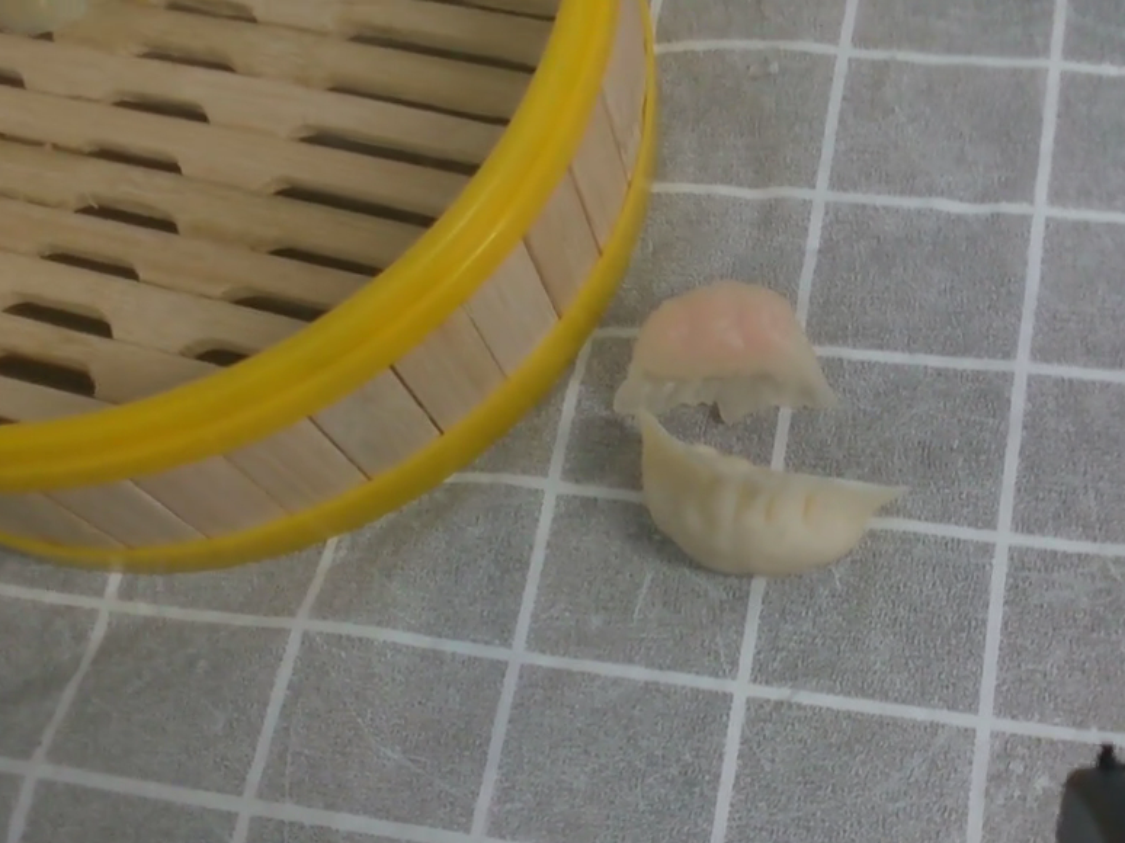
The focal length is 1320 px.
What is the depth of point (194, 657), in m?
0.295
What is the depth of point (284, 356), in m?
0.241
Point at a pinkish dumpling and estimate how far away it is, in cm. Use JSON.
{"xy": [720, 351], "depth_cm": 28.3}
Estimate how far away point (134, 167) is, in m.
0.313
